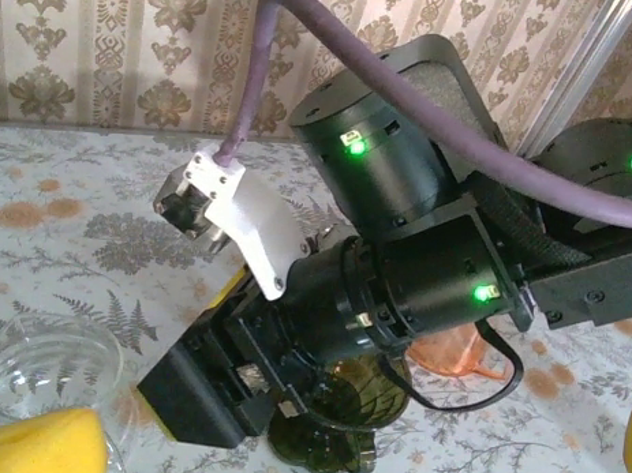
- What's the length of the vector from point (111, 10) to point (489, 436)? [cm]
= 61.5
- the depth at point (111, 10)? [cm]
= 62.4
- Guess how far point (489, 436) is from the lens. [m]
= 0.489
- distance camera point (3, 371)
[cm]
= 41.4
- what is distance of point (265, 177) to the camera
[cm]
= 70.4
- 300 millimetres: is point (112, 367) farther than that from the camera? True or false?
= True
